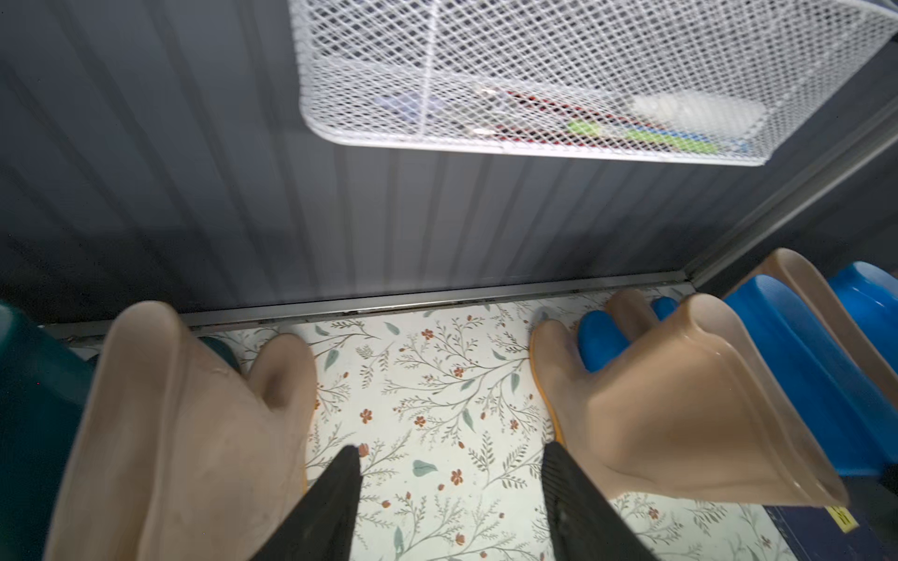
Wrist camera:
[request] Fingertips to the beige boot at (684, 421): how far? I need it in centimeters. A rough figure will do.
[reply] 31
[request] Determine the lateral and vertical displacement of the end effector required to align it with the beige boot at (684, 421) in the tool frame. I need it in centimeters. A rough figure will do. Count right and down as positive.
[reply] 22, 16
